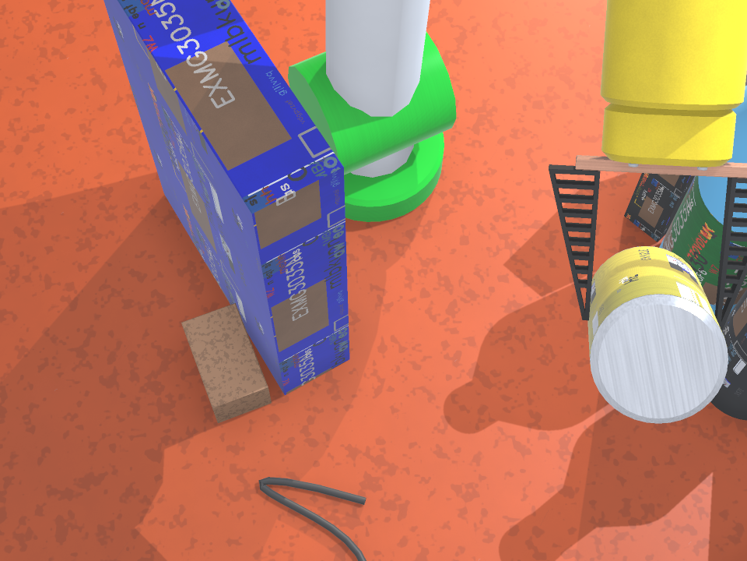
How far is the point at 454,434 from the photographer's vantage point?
94.1 cm

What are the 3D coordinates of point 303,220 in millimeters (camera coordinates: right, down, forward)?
(-42, -36, 718)

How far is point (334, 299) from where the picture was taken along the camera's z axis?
0.846 m

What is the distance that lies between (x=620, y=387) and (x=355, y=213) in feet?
1.513

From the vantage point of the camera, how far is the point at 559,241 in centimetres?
101.5

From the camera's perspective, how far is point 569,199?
61.7 cm

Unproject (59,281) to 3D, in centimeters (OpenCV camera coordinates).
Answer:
(-26.5, 0.1, 99.6)

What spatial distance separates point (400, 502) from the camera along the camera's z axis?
918 mm

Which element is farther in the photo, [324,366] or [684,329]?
[324,366]

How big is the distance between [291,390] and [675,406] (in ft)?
1.417

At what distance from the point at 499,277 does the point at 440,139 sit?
5.10 inches

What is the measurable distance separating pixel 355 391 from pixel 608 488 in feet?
0.700

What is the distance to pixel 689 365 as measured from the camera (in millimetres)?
573

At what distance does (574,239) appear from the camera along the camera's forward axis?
0.628m

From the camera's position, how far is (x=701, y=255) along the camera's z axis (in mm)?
896

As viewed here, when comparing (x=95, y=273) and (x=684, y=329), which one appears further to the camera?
(x=95, y=273)

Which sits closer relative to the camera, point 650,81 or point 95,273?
point 650,81

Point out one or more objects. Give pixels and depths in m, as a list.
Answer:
- can (654, 336): 0.572 m
